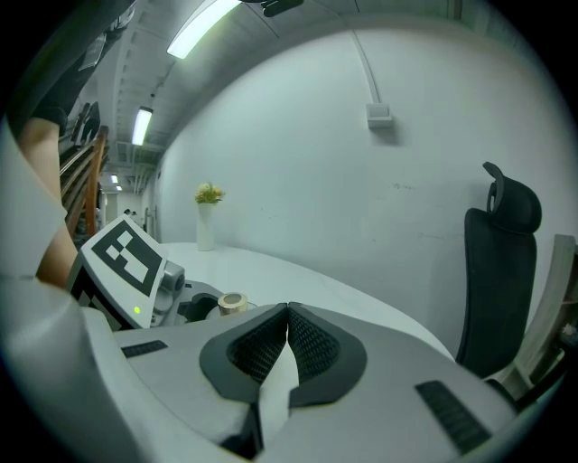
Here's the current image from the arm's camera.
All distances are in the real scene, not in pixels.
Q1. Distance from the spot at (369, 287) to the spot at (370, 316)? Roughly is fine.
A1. 22 cm

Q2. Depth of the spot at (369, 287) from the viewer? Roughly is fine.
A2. 43 cm

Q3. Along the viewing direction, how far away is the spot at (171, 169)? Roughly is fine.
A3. 158 cm

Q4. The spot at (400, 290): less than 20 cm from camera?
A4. no

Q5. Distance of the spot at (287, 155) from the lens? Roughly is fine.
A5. 58 cm

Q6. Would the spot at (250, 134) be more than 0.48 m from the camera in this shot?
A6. yes

